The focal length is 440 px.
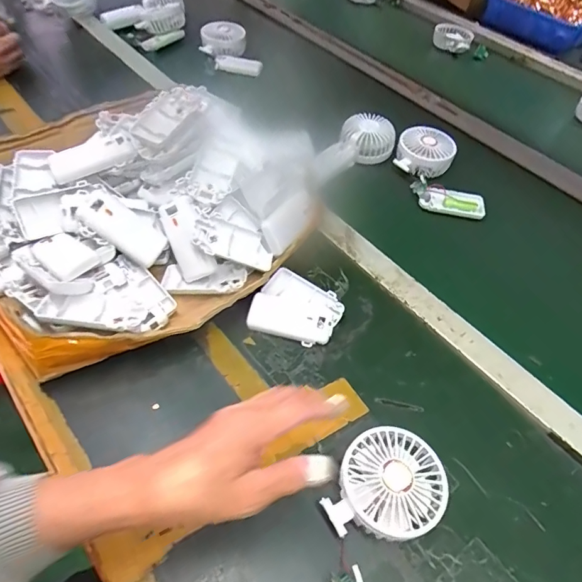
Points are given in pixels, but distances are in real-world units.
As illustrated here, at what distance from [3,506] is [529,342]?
644 mm

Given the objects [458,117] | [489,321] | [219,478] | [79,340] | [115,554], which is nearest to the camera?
[219,478]

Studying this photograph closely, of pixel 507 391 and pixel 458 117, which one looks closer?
pixel 507 391

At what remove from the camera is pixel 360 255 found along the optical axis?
22.96 inches

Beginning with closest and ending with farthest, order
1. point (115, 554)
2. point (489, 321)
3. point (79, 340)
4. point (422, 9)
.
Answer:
point (115, 554) < point (79, 340) < point (489, 321) < point (422, 9)

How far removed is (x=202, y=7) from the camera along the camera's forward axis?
94.4 centimetres

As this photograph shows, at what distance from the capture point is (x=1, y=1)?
0.891m

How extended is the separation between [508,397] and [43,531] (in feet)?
1.433

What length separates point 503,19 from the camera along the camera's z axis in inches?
40.74

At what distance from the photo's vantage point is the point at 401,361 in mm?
493

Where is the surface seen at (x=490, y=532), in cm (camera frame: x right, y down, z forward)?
(17.7, 21.3, 39.3)

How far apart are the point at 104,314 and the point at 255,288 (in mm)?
161

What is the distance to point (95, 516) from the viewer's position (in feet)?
0.912

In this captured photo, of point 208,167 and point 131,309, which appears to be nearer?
point 131,309

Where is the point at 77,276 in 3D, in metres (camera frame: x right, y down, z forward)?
(-0.210, -0.015, 0.438)

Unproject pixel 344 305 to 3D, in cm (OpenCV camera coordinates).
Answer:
(6.3, 1.7, 52.2)

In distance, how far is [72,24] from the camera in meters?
0.892

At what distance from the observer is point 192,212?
1.615 ft

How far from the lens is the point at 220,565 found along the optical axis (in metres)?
0.354

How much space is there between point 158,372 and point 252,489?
0.199 m

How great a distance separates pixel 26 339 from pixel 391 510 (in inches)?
13.87

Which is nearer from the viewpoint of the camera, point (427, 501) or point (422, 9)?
point (427, 501)

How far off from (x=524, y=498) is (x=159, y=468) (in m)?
0.338
